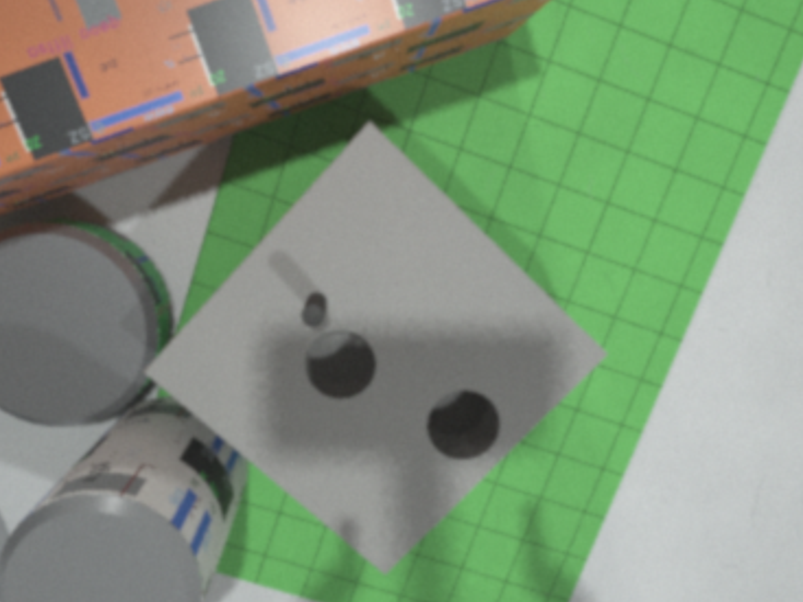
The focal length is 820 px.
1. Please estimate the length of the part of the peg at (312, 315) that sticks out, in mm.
28 mm
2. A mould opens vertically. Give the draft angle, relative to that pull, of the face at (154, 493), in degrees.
0 deg
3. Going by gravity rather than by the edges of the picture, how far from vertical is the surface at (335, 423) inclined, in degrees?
90 deg
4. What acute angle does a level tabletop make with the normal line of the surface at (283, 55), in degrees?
90 deg
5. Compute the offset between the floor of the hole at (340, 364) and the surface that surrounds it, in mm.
24 mm
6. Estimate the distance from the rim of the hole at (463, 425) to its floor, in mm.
31 mm
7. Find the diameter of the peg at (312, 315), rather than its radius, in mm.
8 mm
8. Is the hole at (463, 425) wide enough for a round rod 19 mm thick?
yes
